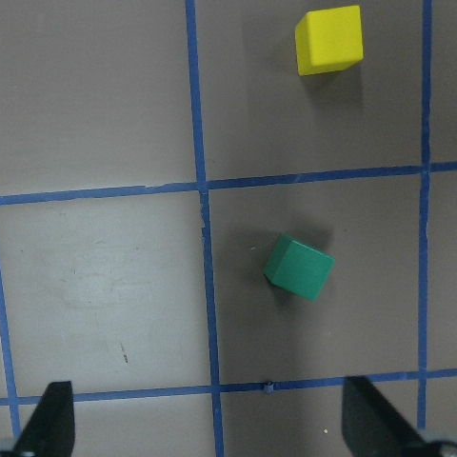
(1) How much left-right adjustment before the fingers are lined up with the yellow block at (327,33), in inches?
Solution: 5.2in right, approximately.
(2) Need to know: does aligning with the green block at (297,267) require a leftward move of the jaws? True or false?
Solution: False
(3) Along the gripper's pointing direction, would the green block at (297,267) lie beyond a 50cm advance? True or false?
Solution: False
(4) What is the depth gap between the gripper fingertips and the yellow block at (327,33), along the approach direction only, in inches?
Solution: Something like 11.1in.
